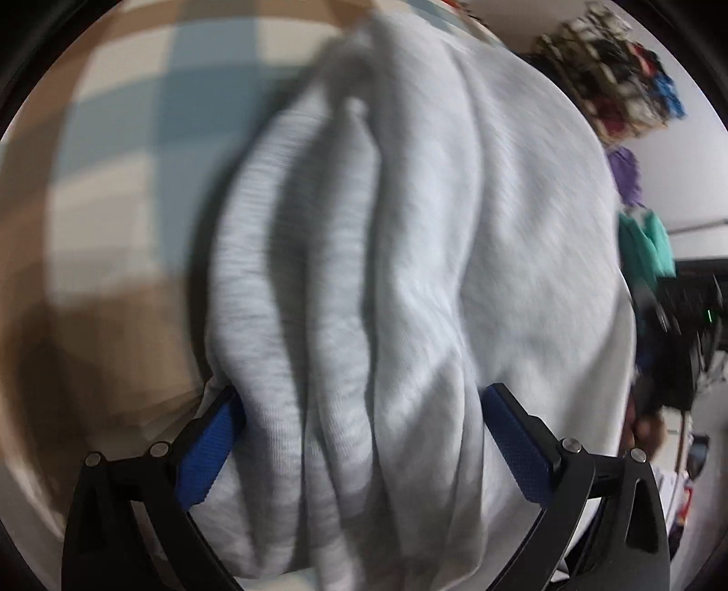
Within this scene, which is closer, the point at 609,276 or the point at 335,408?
the point at 335,408

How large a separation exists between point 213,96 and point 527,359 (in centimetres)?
17.3

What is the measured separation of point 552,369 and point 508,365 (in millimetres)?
28

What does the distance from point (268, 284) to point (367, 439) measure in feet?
0.198

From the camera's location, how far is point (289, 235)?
0.090 m

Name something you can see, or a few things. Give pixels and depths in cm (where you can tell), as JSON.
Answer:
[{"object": "large light grey sweatshirt", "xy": [410, 273], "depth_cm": 8.6}, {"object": "cluttered shelf", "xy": [614, 91]}]

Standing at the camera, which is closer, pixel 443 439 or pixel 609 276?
pixel 443 439

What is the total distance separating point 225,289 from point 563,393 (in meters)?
0.156

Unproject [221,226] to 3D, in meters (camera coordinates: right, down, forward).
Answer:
(-0.047, -0.026, 0.080)

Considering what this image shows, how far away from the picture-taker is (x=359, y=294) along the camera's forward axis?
88mm

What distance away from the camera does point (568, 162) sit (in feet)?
0.347

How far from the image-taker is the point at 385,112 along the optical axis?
0.272ft

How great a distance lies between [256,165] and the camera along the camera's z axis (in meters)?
0.084

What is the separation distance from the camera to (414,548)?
0.085 m

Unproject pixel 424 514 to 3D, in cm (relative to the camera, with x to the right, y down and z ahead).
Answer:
(2.2, 8.0, 8.6)

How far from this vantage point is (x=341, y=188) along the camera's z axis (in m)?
0.085

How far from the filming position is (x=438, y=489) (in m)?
0.085
